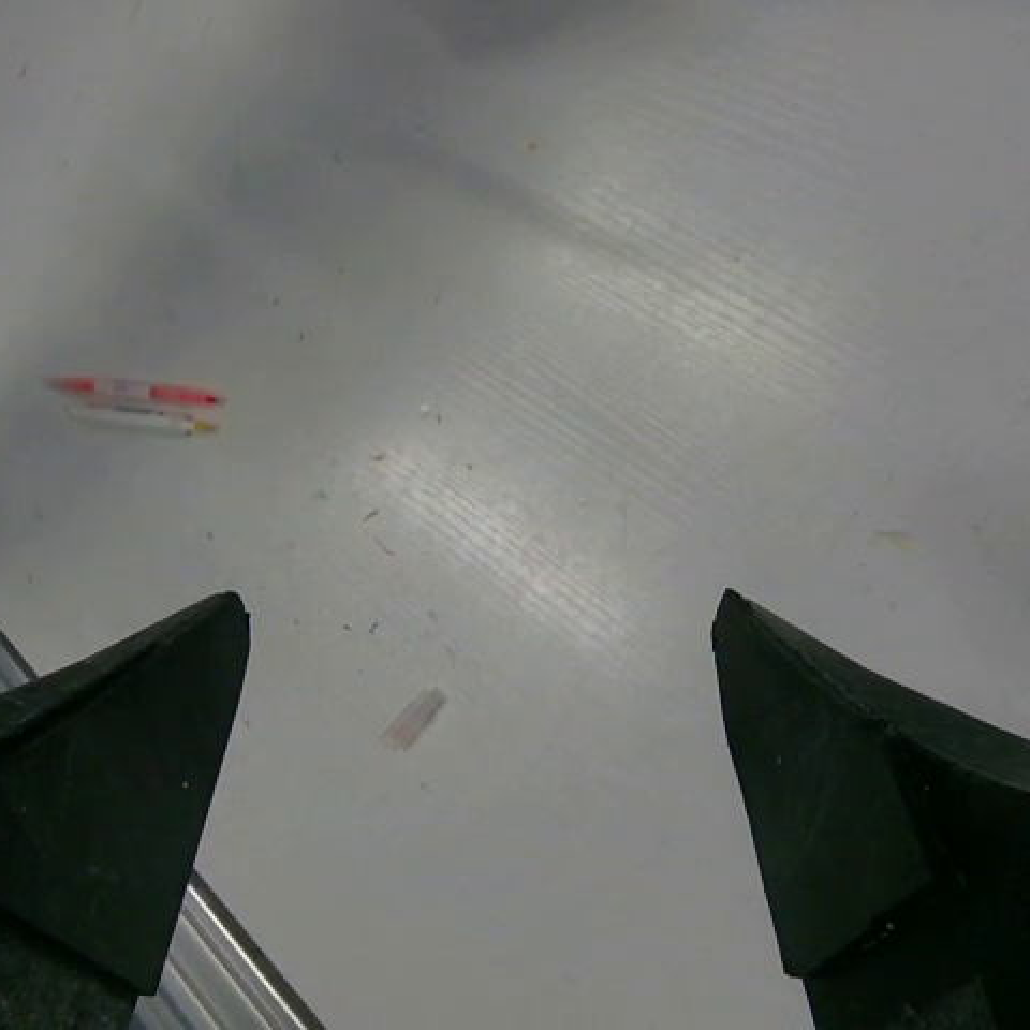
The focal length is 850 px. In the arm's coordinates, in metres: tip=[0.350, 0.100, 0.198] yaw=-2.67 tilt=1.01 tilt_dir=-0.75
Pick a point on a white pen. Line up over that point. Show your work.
White pen: pixel (138, 419)
Spot straight below the gripper: (740, 580)
Gap right in the image ≈ -0.332 m
Gap up in the image ≈ 0.084 m
Image right, in the arm's axes = (cos(yaw), sin(yaw)) = (cos(-2.67), sin(-2.67)) = (-0.891, -0.454)
Image up, in the arm's axes = (-sin(yaw), cos(yaw)) = (0.454, -0.891)
Move = gap right * image right + gap up * image up = -0.332 * (-0.891, -0.454) + 0.084 * (0.454, -0.891) = (0.334, 0.076) m
New position = tip + move = (0.350, 0.100) + (0.334, 0.076) = (0.684, 0.176) m
Distance to move = sqrt(0.334^2 + 0.076^2) = 0.343 m
Lined up to begin with (within 0.02 m)? 0.343 >= 0.02, so no
